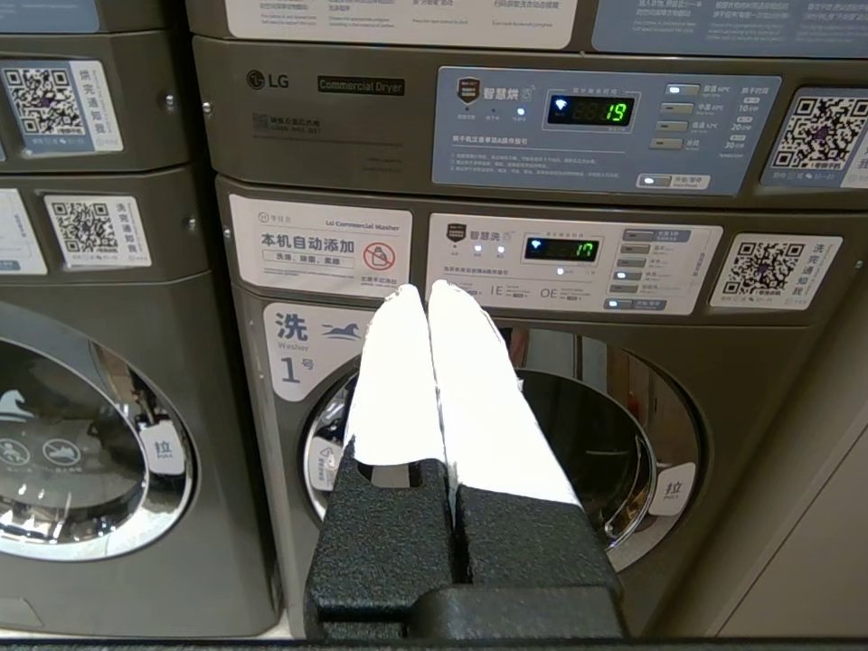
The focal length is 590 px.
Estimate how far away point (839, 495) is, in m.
0.798
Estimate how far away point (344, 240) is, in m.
0.602
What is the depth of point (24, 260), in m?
0.661
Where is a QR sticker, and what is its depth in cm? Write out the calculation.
Location: (827, 120)
Edge pixels: (824, 169), (825, 97)
Size in the image = √((825 - 824)² + (169 - 97)²) = 72 px
Physical size ≈ 6.4 cm
Depth = focal length · physical size / size in the image = 590 · 6.4 / 72 = 52.4 cm
